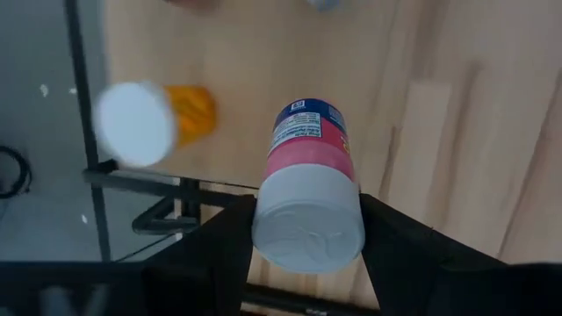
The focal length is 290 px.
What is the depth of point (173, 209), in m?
0.433
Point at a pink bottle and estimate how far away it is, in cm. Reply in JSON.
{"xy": [309, 197], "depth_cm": 8.6}
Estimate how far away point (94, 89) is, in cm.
131.7
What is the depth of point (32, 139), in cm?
146.3
